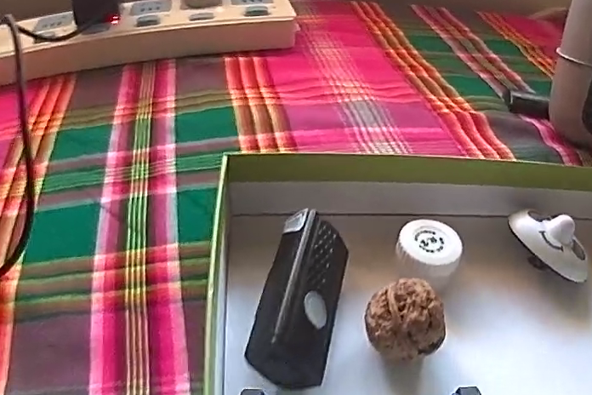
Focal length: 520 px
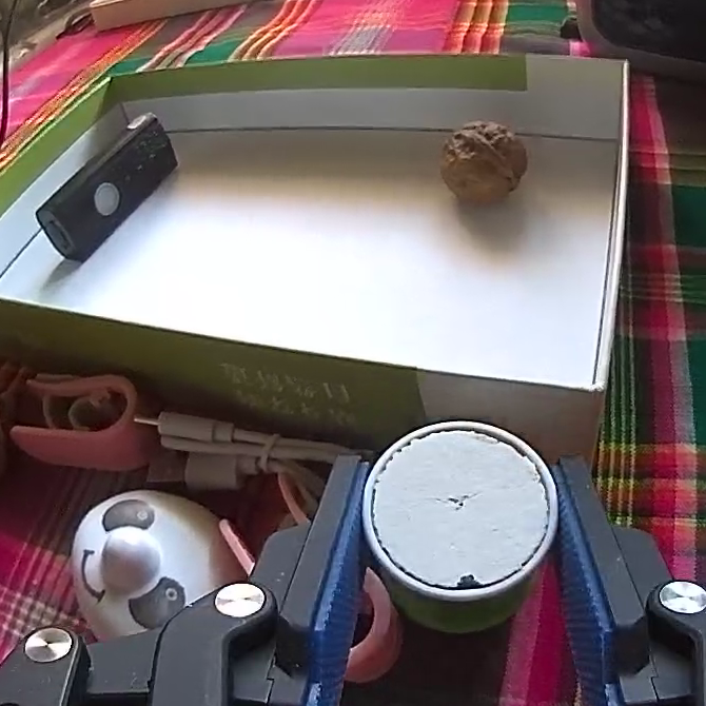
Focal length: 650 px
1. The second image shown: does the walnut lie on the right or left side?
Right.
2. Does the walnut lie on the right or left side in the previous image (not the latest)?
Right.
